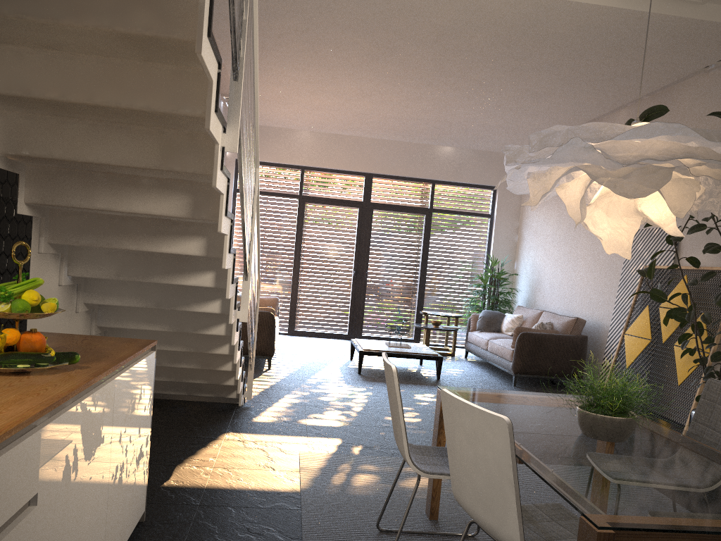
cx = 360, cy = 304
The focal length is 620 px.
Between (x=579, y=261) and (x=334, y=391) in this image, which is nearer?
(x=334, y=391)

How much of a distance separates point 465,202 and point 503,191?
0.68 m

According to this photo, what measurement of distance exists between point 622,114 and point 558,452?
6680mm

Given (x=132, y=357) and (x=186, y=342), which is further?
(x=186, y=342)

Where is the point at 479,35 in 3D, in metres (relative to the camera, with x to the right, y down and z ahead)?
(1.04, -2.36, 5.47)

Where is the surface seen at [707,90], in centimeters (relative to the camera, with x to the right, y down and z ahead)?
(342, -211, 613)

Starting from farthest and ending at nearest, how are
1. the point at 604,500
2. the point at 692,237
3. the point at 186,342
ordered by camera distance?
the point at 692,237 → the point at 186,342 → the point at 604,500

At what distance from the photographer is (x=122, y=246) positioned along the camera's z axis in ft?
10.2

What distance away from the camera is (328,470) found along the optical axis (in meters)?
3.99

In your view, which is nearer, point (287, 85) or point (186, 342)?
point (186, 342)

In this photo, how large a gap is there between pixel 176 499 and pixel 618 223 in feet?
8.41

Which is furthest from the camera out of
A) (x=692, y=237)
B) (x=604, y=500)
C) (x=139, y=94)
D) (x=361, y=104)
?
(x=361, y=104)

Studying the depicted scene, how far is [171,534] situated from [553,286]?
760 cm

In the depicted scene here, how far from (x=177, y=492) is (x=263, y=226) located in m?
7.68

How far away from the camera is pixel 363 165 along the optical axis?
1063cm

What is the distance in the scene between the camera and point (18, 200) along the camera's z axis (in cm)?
271

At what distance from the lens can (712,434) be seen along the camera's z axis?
2.99 m

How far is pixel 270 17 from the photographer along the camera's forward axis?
549 cm

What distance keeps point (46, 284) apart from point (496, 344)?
634cm

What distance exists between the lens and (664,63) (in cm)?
573

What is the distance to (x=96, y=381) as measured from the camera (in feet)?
6.77

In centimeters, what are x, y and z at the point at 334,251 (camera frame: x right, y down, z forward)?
(-45, -93, 1086)

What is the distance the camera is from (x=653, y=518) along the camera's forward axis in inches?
67.2
